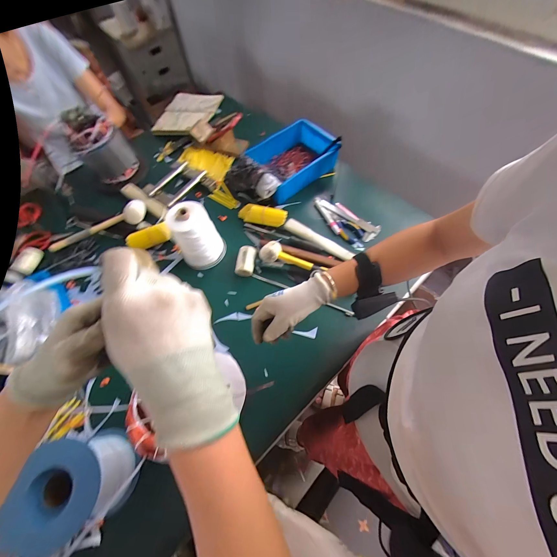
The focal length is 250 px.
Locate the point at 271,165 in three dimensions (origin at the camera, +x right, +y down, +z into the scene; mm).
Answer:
(-23, -394, 866)

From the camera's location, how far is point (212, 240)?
0.708 metres

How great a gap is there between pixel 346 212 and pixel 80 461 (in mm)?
853

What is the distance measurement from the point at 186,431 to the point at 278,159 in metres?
0.908

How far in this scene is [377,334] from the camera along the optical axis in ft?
1.667

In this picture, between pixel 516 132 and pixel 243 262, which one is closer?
pixel 243 262

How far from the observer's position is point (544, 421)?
0.154 metres

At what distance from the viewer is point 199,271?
74.0 centimetres

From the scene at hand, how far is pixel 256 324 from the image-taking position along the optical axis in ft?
1.397

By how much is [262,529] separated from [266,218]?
70.3cm

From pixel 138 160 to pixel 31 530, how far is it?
1.011m

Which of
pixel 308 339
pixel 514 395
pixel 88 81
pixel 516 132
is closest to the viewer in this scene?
pixel 514 395

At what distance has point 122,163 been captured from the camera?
88.9cm

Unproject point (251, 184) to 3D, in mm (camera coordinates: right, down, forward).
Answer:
(-87, -307, 814)

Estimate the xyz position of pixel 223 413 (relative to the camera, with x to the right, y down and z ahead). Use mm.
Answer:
(-42, 105, 193)

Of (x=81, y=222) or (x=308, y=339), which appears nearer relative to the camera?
(x=308, y=339)

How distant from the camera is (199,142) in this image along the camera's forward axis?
0.966 m

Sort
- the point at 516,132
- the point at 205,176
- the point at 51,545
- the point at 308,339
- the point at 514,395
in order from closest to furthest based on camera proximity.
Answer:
the point at 514,395 → the point at 51,545 → the point at 308,339 → the point at 205,176 → the point at 516,132

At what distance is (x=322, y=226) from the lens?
779 mm

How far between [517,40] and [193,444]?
52.34 inches

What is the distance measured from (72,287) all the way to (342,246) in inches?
31.83

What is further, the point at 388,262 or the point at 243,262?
the point at 243,262

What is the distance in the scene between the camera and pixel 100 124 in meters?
0.773
